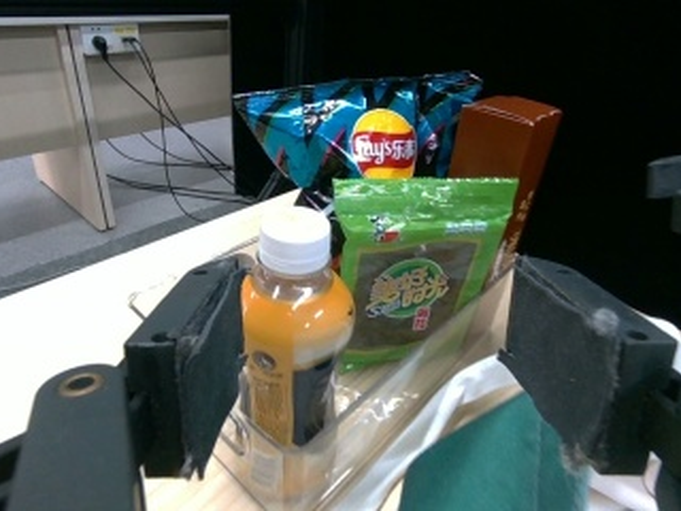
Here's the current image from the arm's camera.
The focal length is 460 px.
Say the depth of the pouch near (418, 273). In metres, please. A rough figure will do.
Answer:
0.30 m
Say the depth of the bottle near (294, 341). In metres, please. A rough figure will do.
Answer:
0.19 m
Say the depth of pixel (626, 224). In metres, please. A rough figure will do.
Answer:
1.00 m
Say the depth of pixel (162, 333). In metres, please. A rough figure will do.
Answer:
0.07 m
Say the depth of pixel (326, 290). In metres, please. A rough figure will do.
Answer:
0.20 m
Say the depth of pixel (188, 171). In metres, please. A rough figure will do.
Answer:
2.06 m
